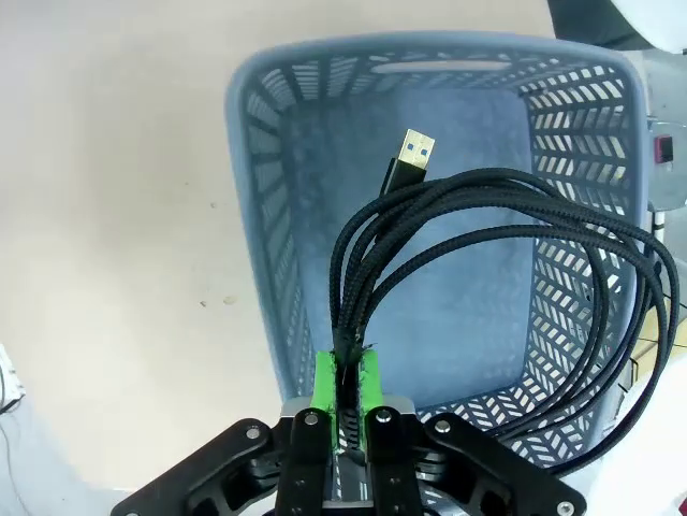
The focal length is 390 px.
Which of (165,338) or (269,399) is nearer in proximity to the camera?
(165,338)

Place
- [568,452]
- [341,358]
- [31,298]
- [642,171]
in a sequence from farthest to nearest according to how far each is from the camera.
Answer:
1. [31,298]
2. [568,452]
3. [642,171]
4. [341,358]

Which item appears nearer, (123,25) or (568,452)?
(123,25)

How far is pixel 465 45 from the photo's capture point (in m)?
0.151

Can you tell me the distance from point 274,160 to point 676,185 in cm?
121.4

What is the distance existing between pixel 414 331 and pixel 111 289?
26.4 centimetres

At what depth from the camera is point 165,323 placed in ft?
0.999

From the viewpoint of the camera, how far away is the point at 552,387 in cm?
30.2

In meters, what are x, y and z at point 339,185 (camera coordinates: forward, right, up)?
(0.281, -0.003, 0.059)

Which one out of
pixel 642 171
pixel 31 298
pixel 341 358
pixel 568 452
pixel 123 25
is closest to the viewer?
pixel 341 358

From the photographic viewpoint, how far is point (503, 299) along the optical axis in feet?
1.062

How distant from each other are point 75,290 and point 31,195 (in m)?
0.096

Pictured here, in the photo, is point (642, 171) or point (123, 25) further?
point (123, 25)

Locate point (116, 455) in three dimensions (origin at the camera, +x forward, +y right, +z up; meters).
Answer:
(0.347, -0.254, -0.211)

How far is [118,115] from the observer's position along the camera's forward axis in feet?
0.818

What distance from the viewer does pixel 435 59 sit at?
17.2cm

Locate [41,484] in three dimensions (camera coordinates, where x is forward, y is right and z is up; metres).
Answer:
(0.364, -0.430, -0.309)

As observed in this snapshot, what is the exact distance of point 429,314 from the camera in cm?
32.2

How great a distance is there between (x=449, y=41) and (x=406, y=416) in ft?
0.492

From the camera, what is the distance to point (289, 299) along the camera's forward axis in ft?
0.730

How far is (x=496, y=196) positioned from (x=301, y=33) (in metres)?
0.207

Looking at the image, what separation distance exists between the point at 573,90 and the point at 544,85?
0.98 inches

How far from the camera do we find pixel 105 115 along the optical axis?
0.248 metres
